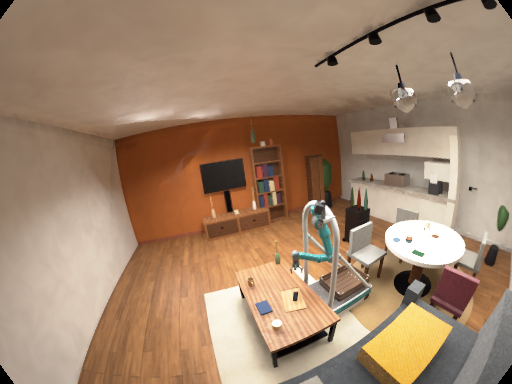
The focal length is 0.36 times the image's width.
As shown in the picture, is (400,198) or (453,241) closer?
(453,241)

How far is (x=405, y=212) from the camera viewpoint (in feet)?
7.950

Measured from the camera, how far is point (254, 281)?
209.5cm

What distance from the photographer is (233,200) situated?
5143 millimetres

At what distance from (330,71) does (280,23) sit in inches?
52.33

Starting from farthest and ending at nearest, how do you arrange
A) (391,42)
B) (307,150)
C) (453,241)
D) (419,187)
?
(307,150)
(419,187)
(453,241)
(391,42)

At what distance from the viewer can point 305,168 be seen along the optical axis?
224.51 inches

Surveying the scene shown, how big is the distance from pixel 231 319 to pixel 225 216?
9.517ft

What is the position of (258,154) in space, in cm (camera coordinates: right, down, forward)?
(6.6, -98.9, 484.0)

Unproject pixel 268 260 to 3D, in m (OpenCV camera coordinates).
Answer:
(0.233, 1.279, 3.310)

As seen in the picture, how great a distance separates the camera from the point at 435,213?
2.525 m

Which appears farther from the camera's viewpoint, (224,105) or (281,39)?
(224,105)

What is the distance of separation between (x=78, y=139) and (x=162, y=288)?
121.22 inches

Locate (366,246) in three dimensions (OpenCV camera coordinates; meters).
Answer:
(1.637, 0.807, 2.341)

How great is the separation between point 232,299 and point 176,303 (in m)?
0.883

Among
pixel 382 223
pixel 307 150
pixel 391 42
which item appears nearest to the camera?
pixel 391 42

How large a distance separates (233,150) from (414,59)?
4.479m

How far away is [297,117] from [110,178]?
17.901 ft

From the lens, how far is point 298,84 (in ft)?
8.389

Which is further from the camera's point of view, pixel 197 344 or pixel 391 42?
pixel 197 344

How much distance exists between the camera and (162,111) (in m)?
2.844

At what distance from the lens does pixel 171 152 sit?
173.35 inches

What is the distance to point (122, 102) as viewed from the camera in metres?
1.868
